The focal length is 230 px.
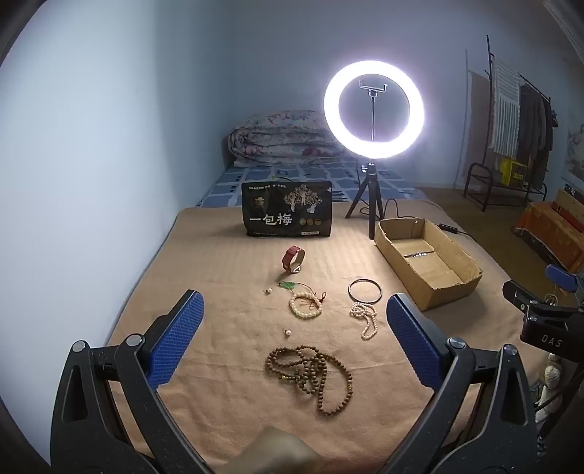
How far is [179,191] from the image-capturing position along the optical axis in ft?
2.348

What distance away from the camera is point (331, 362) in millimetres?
300

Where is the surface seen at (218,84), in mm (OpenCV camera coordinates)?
(-427, -841, 1044)

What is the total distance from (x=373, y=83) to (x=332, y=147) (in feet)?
2.823

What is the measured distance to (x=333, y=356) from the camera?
0.309 metres

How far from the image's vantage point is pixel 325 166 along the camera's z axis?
128.3cm

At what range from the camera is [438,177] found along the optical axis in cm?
190.0

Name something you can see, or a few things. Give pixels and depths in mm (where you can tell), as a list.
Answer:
- ring light (372, 109)
- brown bead necklace (310, 376)
- single loose pearl (288, 332): 347 mm
- black snack bag (286, 209): 588 mm
- white pearl strand (365, 317)
- cream bead bracelet (306, 309)

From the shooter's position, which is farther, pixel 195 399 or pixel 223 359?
pixel 223 359

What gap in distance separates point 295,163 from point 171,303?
1.110 meters

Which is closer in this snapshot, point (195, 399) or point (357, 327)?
point (195, 399)

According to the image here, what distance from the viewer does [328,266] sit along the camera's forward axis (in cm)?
50.2

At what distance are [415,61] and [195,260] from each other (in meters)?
2.165

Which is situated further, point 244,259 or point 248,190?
point 248,190

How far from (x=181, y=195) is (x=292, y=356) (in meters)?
0.667

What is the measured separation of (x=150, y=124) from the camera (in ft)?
1.603

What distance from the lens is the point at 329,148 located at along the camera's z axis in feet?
4.274

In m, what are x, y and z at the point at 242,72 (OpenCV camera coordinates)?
(-0.379, -1.192, 1.368)
